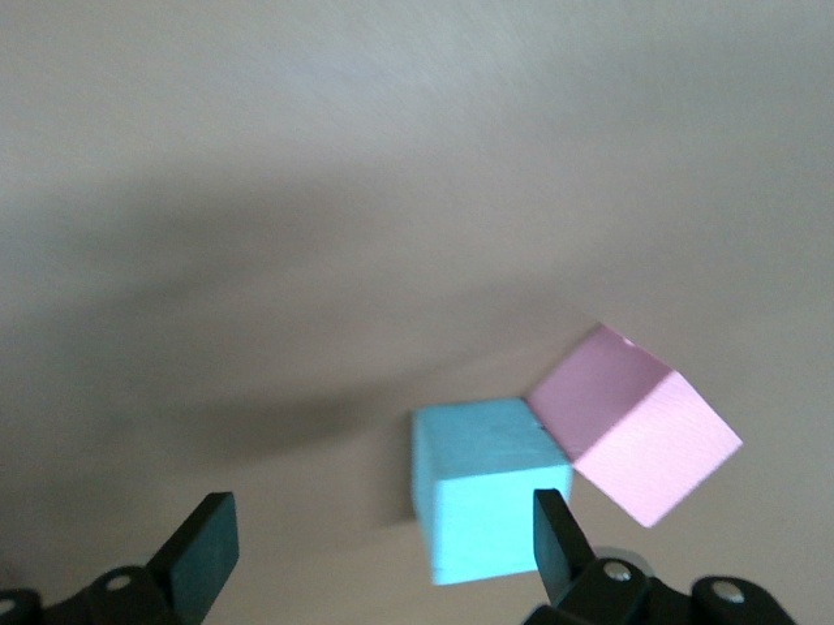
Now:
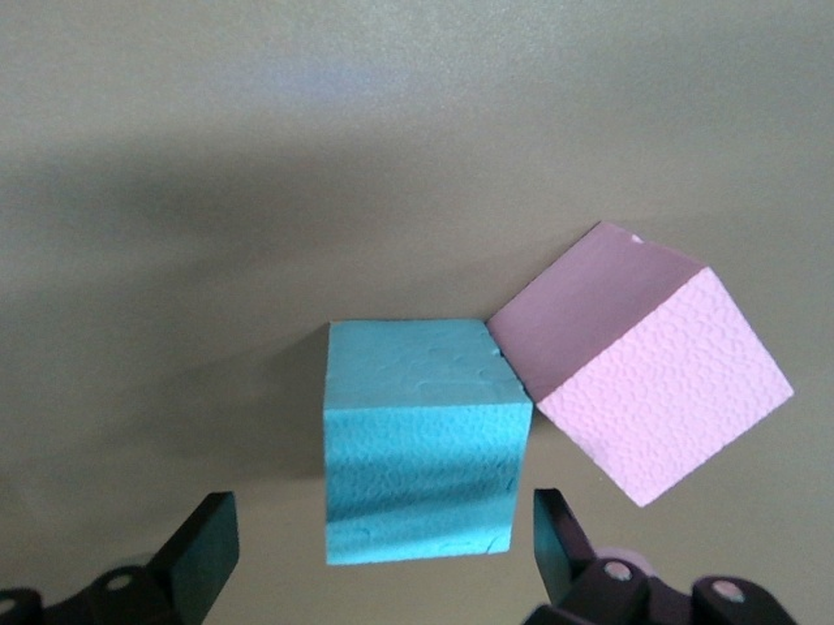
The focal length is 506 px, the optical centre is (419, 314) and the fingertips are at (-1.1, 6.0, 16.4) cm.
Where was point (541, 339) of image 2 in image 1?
[569, 416]
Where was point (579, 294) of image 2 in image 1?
[591, 383]
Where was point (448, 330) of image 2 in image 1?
[499, 408]
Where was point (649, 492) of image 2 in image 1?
[652, 517]
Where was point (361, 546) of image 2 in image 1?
[463, 570]
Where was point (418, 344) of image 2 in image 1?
[483, 423]
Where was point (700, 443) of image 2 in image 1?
[682, 481]
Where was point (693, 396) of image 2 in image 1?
[675, 451]
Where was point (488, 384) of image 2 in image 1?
[538, 452]
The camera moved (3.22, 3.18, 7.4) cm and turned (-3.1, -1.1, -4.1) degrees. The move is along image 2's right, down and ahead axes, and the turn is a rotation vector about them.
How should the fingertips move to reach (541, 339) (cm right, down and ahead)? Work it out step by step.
In image 1: (569, 416)
Lens distortion: small
Corrected for the turn = (569, 416) rotated by (3.1, 1.1, 4.1) degrees = (571, 399)
Shift in y = 399 − 339 = 60 px
Pixels from centre = 399 − 314 = 85 px
Depth = (focal length × move down − pixels from centre × move ahead) ÷ shift = (506 × 3.18 − 85 × 7.4) ÷ 60 = (1609.08 − 629) ÷ 60 = 980.08 ÷ 60 = 16.3 cm
Right of the camera = (x − centre x) × depth ÷ focal length = (541 − 419) × 16.3 ÷ 506 = 3.9 cm
Down from the camera = (y − centre y) × depth ÷ focal length = (339 − 314) × 16.3 ÷ 506 = 0.8 cm
From the fingertips = (right, down, depth) − fingertips = (3.9, 0.8, 16.3) − (-1.1, 6.0, 16.4) = (5.0, -5.2, -0.1) cm
Is that point where the fingertips would close? no
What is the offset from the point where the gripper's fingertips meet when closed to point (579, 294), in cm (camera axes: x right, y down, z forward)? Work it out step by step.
In image 1: (591, 383)
Lens distortion: small
Corrected for the turn = (591, 383) rotated by (3.1, 1.1, 4.1) degrees = (596, 368)
Shift in y = 368 − 294 = 74 px
Pixels from centre = 368 − 314 = 54 px
Depth = (focal length × move down − pixels from centre × move ahead) ÷ shift = (506 × 3.18 − 54 × 7.4) ÷ 74 = (1609.08 − 399.6) ÷ 74 = 1209.48 ÷ 74 = 16.3 cm
Right of the camera = (x − centre x) × depth ÷ focal length = (579 − 419) × 16.3 ÷ 506 = 5.2 cm
Down from the camera = (y − centre y) × depth ÷ focal length = (294 − 314) × 16.3 ÷ 506 = -0.6 cm
From the fingertips = (right, down, depth) − fingertips = (5.2, -0.6, 16.3) − (-1.1, 6.0, 16.4) = (6.3, -6.6, -0.1) cm
Is that point where the fingertips would close? no
